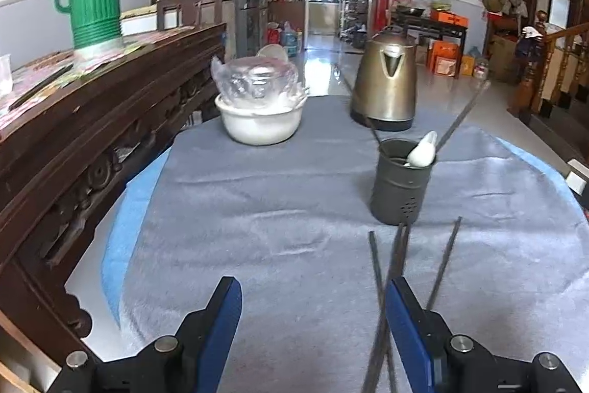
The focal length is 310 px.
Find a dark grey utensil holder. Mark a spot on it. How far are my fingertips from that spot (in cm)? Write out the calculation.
Where the fingertips would meet: pixel (309, 284), depth ≈ 13.1 cm
Dark grey utensil holder: pixel (397, 194), depth ≈ 40.3 cm
Forward = object depth − fingertip depth = 40.3 − 13.1 = 27.2 cm
Right of the fingertips ≈ 11.6 cm
Down from the fingertips ≈ -4.5 cm
Total distance = √(forward² + right² + down²) = √(27.2² + 11.6² + (-4.5)²) = 29.9 cm
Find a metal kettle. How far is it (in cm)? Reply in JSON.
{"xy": [383, 97], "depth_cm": 64.6}
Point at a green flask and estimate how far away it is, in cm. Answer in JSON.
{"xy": [100, 24], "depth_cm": 48.3}
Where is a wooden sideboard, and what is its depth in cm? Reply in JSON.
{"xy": [57, 169], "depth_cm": 30.9}
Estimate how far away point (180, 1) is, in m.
1.319
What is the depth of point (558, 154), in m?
2.133
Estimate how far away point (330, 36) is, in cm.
456.9
